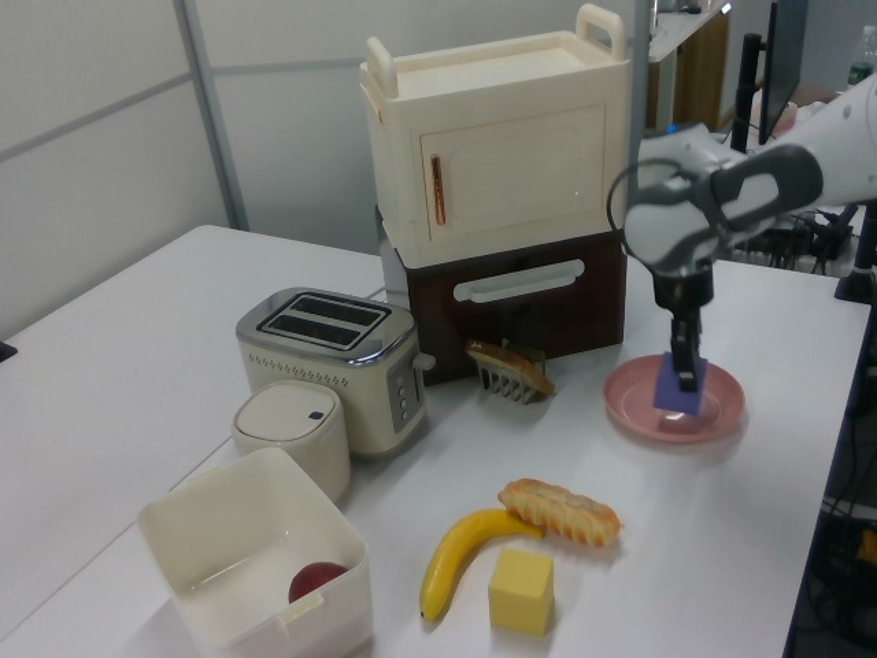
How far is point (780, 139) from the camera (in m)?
0.771
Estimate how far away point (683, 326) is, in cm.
107.7
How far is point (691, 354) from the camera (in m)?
1.062
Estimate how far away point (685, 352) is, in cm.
106.6
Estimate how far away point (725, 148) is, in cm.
95.7
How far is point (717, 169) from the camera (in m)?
0.923
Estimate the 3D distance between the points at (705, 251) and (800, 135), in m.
0.191
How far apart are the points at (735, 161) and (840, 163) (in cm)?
21.0
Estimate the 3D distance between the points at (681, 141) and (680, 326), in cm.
24.2
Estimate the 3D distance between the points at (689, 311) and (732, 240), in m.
0.154
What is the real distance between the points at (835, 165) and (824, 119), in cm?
4.2
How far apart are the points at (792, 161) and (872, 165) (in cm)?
6.4
